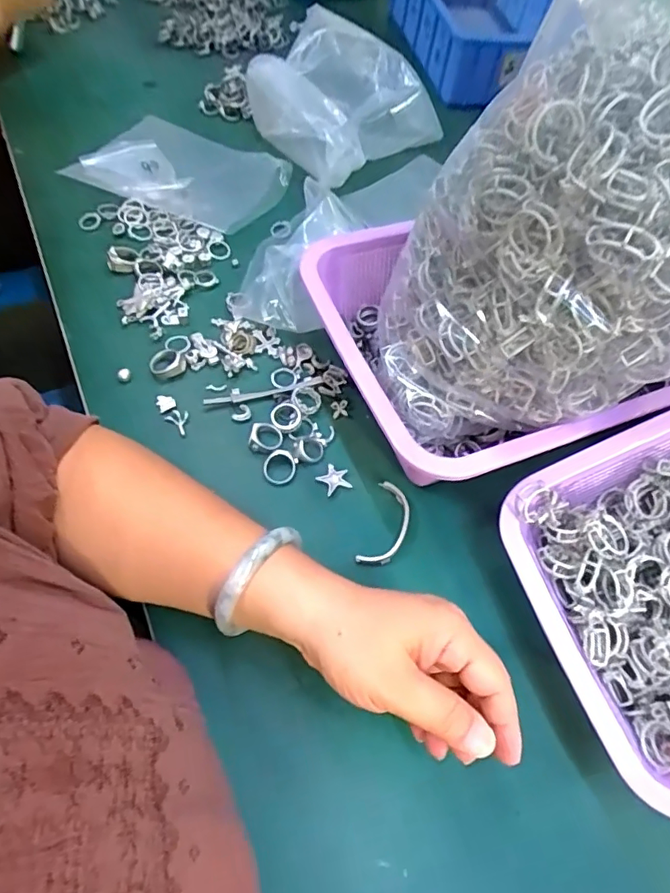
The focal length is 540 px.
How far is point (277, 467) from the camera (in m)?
0.393
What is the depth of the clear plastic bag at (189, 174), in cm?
55.9
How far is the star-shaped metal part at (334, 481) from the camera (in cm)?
39.9
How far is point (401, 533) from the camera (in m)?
0.376
